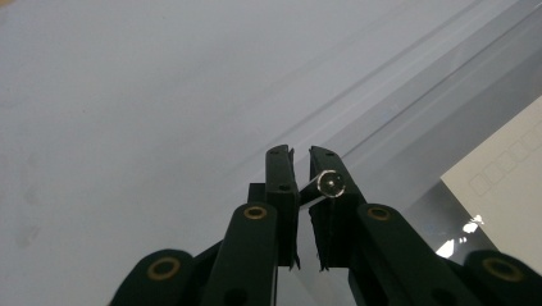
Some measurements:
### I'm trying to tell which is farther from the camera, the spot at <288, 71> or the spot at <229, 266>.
The spot at <288, 71>.

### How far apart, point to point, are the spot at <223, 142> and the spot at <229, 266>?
About 12.1 centimetres.

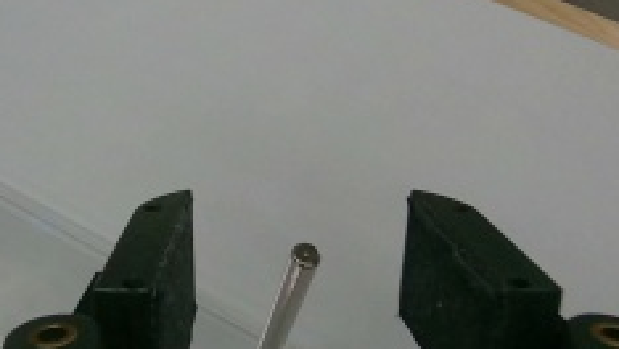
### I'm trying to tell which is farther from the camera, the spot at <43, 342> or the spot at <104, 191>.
The spot at <104, 191>.

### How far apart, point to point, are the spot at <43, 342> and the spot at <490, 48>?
About 26.9 centimetres.

